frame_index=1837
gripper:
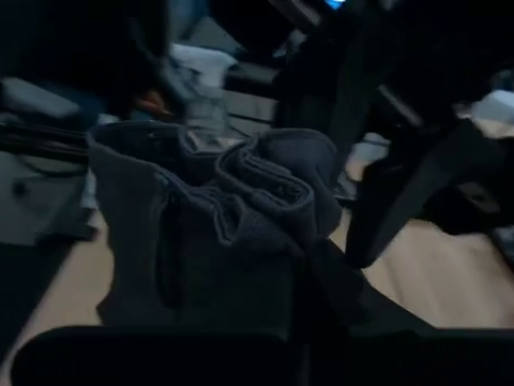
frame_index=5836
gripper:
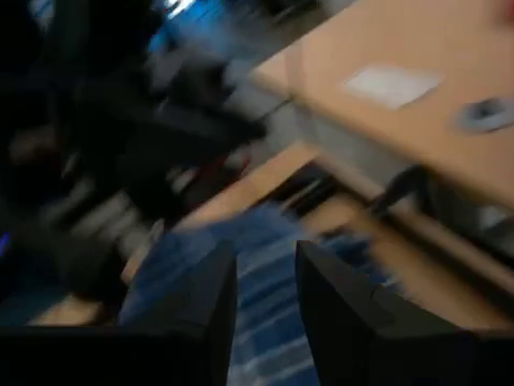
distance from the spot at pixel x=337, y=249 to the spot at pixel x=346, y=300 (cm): 34.9
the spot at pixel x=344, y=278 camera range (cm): 8.0
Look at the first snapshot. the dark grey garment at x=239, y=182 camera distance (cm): 11.1
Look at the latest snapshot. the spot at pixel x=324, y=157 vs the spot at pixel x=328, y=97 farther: spot at pixel x=328, y=97
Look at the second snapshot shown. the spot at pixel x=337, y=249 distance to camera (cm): 40.7
